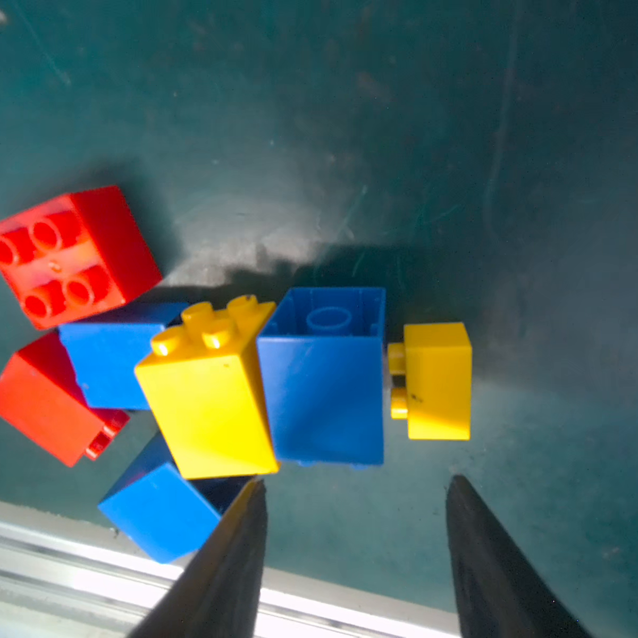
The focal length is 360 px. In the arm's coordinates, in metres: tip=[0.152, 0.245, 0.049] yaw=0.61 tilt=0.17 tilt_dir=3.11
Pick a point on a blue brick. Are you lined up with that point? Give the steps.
Blue brick: at (328, 387)
Where the gripper would land: (348, 470)
Gap right in the image ≈ -0.005 m
Gap up in the image ≈ 0.026 m
Image right, in the arm's axes = (cos(yaw), sin(yaw)) = (cos(0.61), sin(0.61)) = (0.820, 0.573)
Image up, in the arm's axes = (-sin(yaw), cos(yaw)) = (-0.573, 0.820)
Move = gap right * image right + gap up * image up = -0.005 * (0.820, 0.573) + 0.026 * (-0.573, 0.820) = (-0.019, 0.018) m
Goal = tip + move = (0.152, 0.245) + (-0.019, 0.018) = (0.133, 0.263) m
Length of the move = sqrt((-0.019)^2 + 0.018^2) = 0.026 m
Lined up (within 0.02 m)? 0.026 >= 0.02, so no
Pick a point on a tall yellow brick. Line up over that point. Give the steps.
Tall yellow brick: at (211, 392)
Where the gripper would land: (348, 470)
Gap right in the image ≈ -0.038 m
Gap up in the image ≈ 0.022 m
Image right, in the arm's axes = (cos(yaw), sin(yaw)) = (cos(0.61), sin(0.61)) = (0.820, 0.573)
Image up, in the arm's axes = (-sin(yaw), cos(yaw)) = (-0.573, 0.820)
Move = gap right * image right + gap up * image up = -0.038 * (0.820, 0.573) + 0.022 * (-0.573, 0.820) = (-0.044, -0.004) m
Goal = tip + move = (0.152, 0.245) + (-0.044, -0.004) = (0.108, 0.241) m
Length of the move = sqrt((-0.044)^2 + (-0.004)^2) = 0.044 m
Already lined up (within 0.02 m)? 0.044 >= 0.02, so no
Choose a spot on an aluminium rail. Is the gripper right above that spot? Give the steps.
Aluminium rail: at (1, 552)
Where the gripper would land: (348, 470)
Gap right in the image ≈ -0.191 m
Gap up in the image ≈ -0.109 m
Image right, in the arm's axes = (cos(yaw), sin(yaw)) = (cos(0.61), sin(0.61)) = (0.820, 0.573)
Image up, in the arm's axes = (-sin(yaw), cos(yaw)) = (-0.573, 0.820)
Move = gap right * image right + gap up * image up = -0.191 * (0.820, 0.573) + (-0.109) * (-0.573, 0.820) = (-0.094, -0.199) m
Goal = tip + move = (0.152, 0.245) + (-0.094, -0.199) = (0.058, 0.046) m
Length of the move = sqrt((-0.094)^2 + (-0.199)^2) = 0.220 m
Lined up (within 0.02 m)? 0.220 >= 0.02, so no
